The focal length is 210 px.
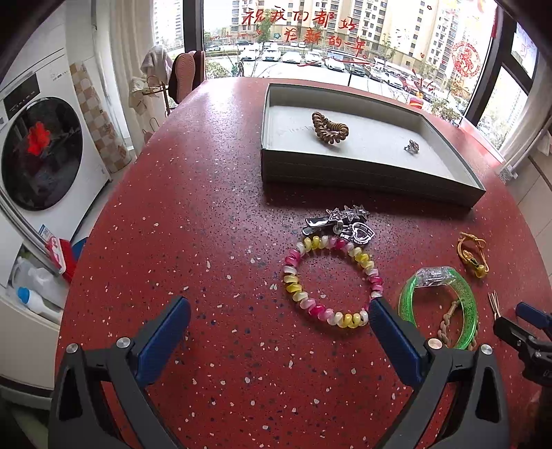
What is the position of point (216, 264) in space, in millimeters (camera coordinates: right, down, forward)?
(-42, 19, 140)

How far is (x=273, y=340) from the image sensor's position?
4.54 inches

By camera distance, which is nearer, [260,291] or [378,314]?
[378,314]

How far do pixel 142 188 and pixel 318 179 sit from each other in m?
0.17

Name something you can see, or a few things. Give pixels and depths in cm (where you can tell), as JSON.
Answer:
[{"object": "counter", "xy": [207, 207], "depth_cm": 16.7}, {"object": "small brooch", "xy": [411, 146], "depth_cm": 24.2}, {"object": "brown coil tie", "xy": [329, 128]}]

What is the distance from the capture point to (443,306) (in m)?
0.13

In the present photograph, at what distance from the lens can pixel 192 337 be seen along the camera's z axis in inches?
4.39

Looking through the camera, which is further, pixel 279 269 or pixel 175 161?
pixel 175 161

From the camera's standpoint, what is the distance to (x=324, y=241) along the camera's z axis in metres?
0.15

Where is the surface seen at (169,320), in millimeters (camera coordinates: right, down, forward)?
(-51, 39, 85)

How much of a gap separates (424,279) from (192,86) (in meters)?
1.05

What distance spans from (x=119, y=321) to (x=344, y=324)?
150 mm

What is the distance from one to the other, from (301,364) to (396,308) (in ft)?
0.25

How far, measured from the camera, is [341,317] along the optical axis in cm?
11.6

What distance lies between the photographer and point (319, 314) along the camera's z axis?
4.69 inches

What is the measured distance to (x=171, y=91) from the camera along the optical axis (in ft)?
2.19

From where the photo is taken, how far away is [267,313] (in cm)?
12.4

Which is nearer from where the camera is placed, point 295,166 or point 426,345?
point 426,345
